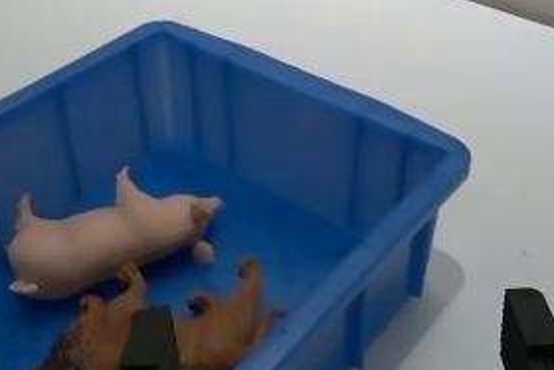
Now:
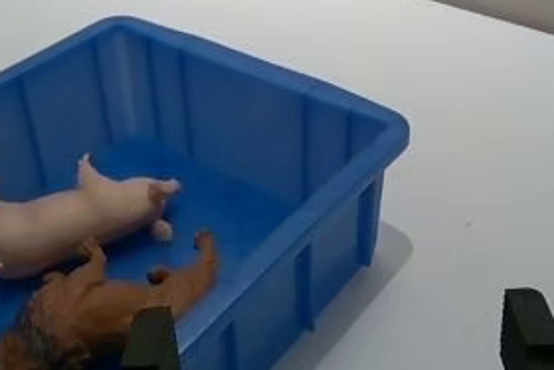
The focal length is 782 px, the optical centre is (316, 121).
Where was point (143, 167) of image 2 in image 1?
[184, 182]
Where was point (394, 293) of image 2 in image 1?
[447, 328]
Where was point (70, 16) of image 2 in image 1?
[106, 12]
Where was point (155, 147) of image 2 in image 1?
[194, 158]
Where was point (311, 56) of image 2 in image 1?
[356, 62]
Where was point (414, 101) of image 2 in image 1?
[464, 115]
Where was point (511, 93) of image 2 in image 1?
out of view
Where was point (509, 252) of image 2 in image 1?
out of view
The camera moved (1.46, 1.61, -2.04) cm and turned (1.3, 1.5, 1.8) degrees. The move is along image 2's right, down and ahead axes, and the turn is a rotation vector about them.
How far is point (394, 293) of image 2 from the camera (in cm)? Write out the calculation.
Same point in image 1: (447, 328)
Lens distortion: small
Without the rotation = (447, 328) rotated by (-1.3, -1.5, -1.8) degrees = (434, 342)
Parallax in y = 342 - 293 = 49 px
Pixels from centre = 342 - 121 = 221 px
Depth = (focal length * move down - pixels from centre * move ahead) / parallax = (782 * 1.61 - 221 * (-2.04)) / 49 = (1259.02 - (-450.84)) / 49 = 1709.86 / 49 = 34.9 cm
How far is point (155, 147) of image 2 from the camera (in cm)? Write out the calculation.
Same point in image 1: (194, 158)
Lens distortion: small
Without the rotation = (194, 158) rotated by (-1.3, -1.5, -1.8) degrees = (174, 180)
Parallax in y = 180 - 147 = 33 px
Pixels from centre = 180 - 121 = 59 px
Depth = (focal length * move down - pixels from centre * move ahead) / parallax = (782 * 1.61 - 59 * (-2.04)) / 33 = (1259.02 - (-120.36)) / 33 = 1379.38 / 33 = 41.8 cm
